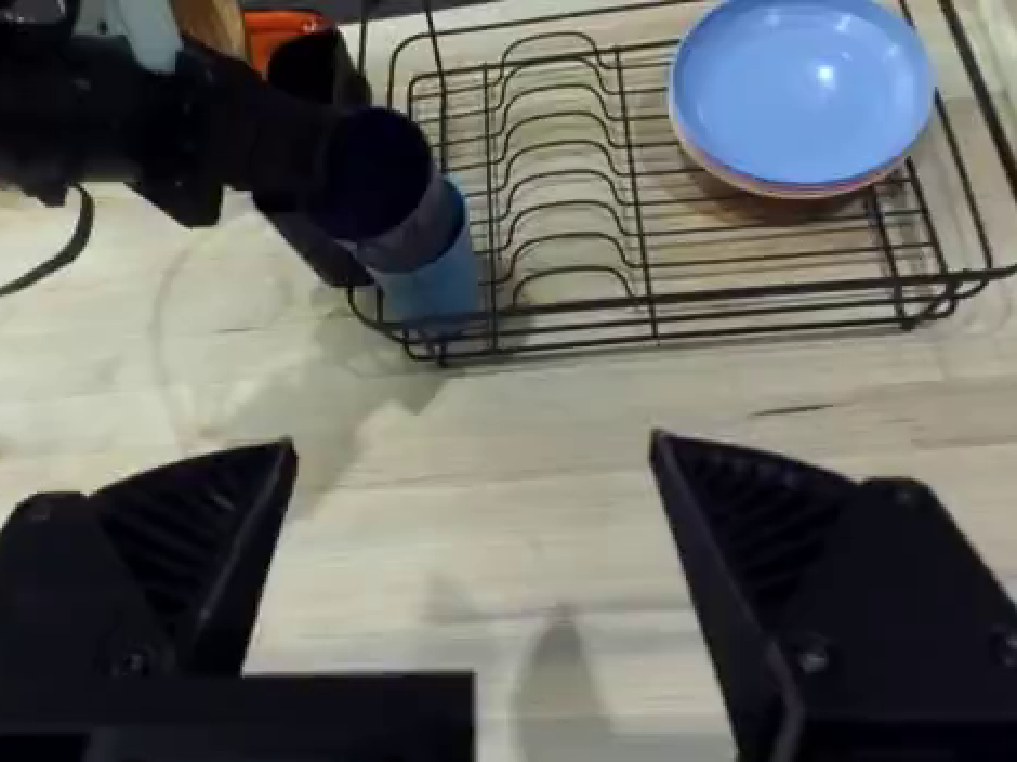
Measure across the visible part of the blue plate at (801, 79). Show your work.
Actual size ≈ 17.3 cm
Edge pixels: (669, 93), (933, 93)
Size in the image = 933 - 669 = 264 px
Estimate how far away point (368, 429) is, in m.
0.56
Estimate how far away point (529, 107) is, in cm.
65.4
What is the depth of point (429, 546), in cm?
51.7
